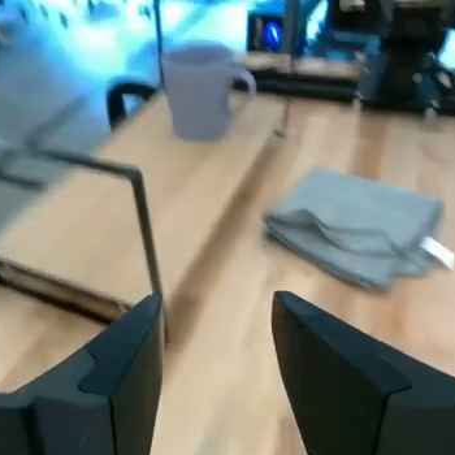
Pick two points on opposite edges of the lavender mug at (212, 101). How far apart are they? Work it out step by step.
Physical size ≈ 12.0 cm
Endpoints: (201, 42), (220, 138)
Apparent size = √((220 − 201)² + (138 − 42)²) = 98 px
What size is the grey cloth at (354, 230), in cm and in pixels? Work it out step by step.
Physical size ≈ 15.4 cm
Endpoints: (273, 209), (420, 247)
Apparent size = √((420 − 273)² + (247 − 209)²) = 152 px
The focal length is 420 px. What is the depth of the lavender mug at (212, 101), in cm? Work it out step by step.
Distance = focal length × physical size ÷ apparent size = 420 × 12.0 ÷ 98 = 51.4 cm
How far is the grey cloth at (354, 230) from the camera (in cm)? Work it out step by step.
Distance = focal length × physical size ÷ apparent size = 420 × 15.4 ÷ 152 = 42.6 cm
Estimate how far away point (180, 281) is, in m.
0.369
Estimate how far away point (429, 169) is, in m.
0.549
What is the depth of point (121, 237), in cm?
41.5
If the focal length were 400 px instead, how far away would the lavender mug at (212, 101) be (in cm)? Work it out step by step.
Distance = focal length × physical size ÷ apparent size = 400 × 12.0 ÷ 98 = 49.0 cm
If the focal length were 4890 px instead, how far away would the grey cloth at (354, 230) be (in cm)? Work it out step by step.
Distance = focal length × physical size ÷ apparent size = 4890 × 15.4 ÷ 152 = 495.4 cm
